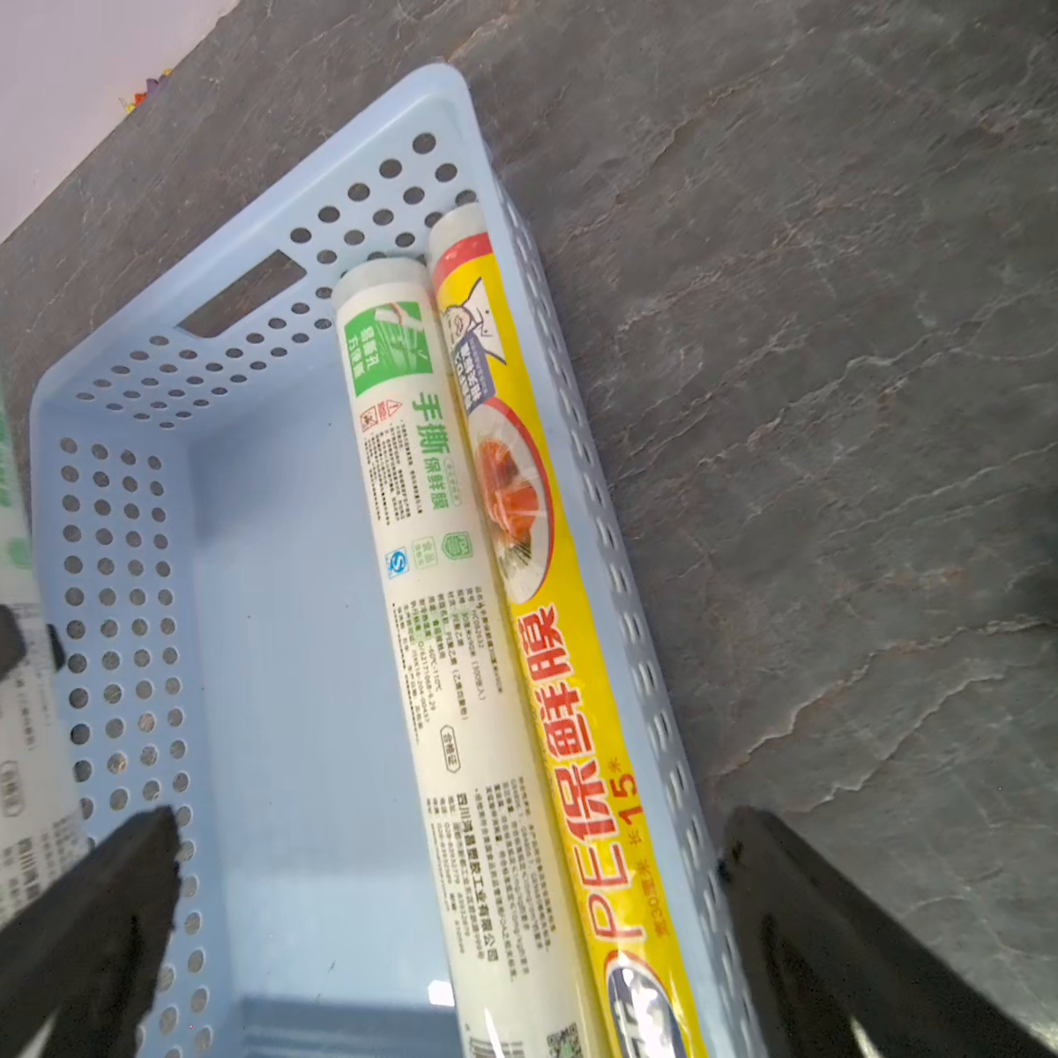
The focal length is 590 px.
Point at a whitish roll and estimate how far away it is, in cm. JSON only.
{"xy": [436, 596], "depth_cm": 20.7}
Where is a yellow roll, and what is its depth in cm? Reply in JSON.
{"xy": [556, 686], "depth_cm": 18.8}
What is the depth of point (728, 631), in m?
0.202
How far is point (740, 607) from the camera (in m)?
0.202
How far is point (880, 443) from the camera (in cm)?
18.8
